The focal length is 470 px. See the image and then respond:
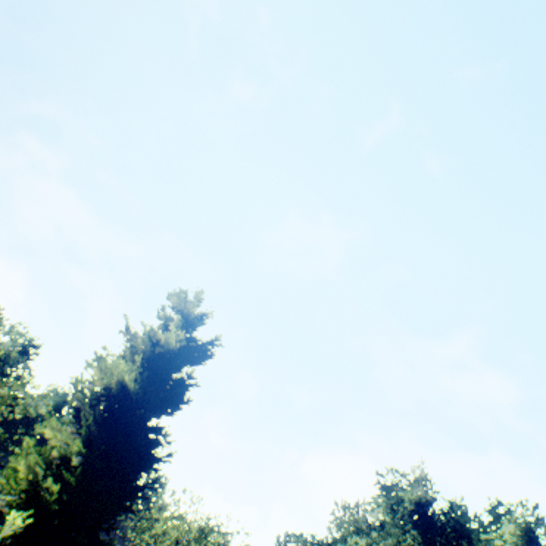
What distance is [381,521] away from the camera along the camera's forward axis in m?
44.9

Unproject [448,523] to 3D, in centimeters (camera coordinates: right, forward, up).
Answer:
(1488, 4200, -2071)

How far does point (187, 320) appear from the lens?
76.2 ft

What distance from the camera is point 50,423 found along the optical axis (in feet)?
65.8

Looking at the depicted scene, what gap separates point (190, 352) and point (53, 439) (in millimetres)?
6487

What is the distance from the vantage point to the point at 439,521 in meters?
44.2

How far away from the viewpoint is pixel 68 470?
62.4ft

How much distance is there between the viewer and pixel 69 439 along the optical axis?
20118 mm

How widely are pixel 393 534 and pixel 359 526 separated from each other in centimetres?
528

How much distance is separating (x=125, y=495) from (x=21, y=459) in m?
3.98

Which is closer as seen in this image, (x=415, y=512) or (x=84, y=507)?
(x=84, y=507)

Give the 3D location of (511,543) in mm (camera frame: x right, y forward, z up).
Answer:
(18105, 37680, -20094)

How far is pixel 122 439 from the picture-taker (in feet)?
62.4

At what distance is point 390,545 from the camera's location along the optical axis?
136ft

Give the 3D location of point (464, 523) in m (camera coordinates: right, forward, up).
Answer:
(15.82, 40.88, -20.17)

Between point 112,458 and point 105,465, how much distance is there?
0.44 meters

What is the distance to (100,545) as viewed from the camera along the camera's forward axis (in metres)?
19.8

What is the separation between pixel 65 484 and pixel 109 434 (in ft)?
8.28

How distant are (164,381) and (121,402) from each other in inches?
80.0
